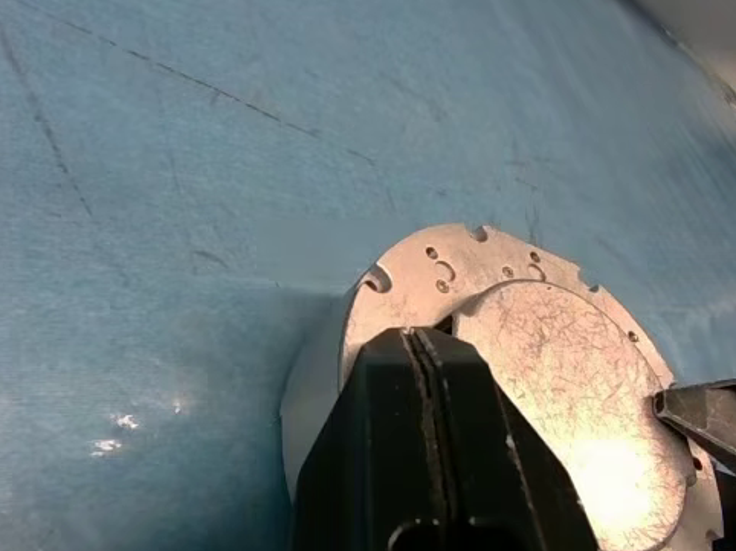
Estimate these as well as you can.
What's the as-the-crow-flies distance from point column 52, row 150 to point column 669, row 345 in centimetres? 26.8cm
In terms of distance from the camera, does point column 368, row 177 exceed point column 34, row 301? yes
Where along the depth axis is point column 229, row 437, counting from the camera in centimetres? 12.0cm
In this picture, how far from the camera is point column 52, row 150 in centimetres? 12.6cm
